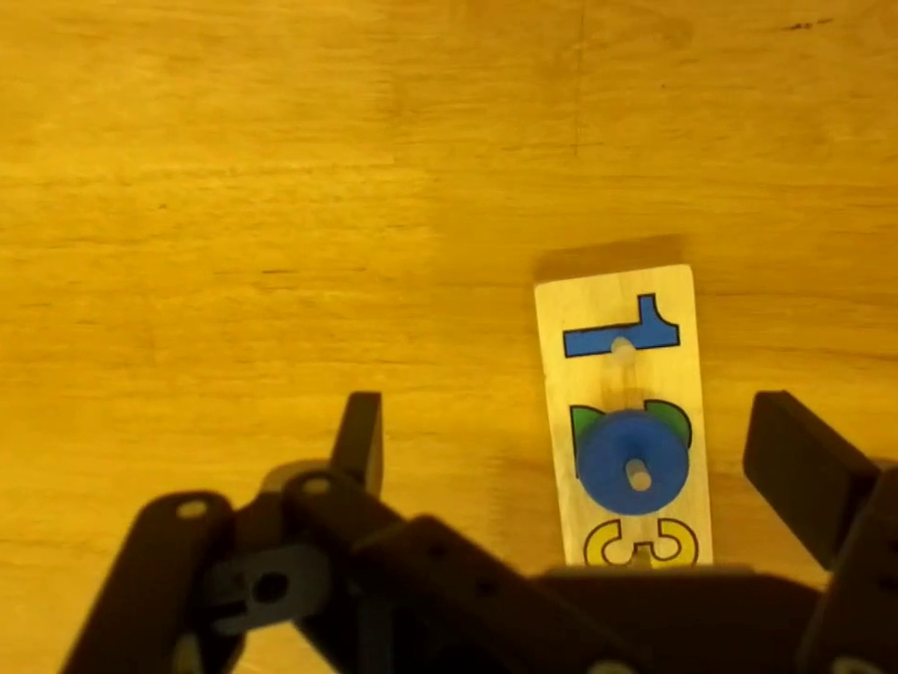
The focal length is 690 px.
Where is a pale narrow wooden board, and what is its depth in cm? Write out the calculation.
Position in the image: (594, 384)
Edge pixels: (550, 423), (702, 410)
Apparent size = √((702 - 550)² + (423 - 410)²) = 153 px
Real size ≈ 5.5 cm
Distance = focal length × real size / apparent size = 690 × 5.5 / 153 = 24.8 cm
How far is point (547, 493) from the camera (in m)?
0.266
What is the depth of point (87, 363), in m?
0.273
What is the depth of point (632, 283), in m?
0.243
